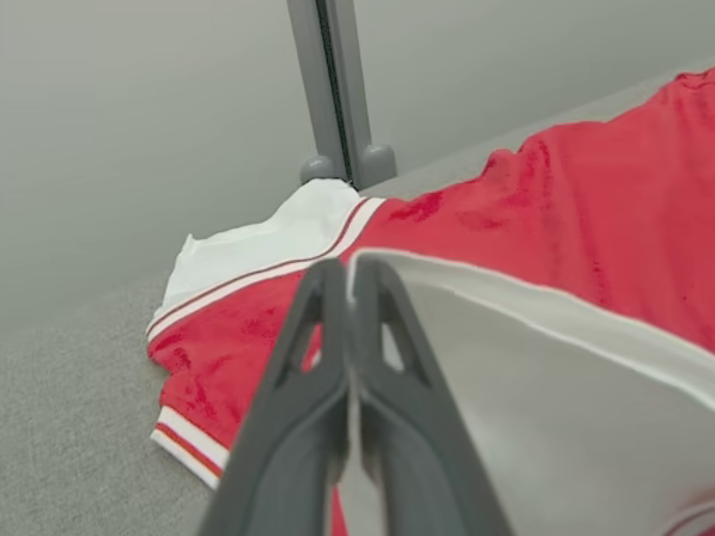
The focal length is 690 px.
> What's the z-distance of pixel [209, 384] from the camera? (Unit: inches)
~11.8 inches
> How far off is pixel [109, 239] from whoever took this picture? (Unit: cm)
~68.8 centimeters
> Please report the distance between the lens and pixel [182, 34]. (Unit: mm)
~615 millimeters
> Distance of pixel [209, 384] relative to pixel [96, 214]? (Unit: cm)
~42.5 centimeters
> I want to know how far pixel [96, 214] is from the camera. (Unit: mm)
~667 millimeters
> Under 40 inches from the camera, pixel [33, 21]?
yes
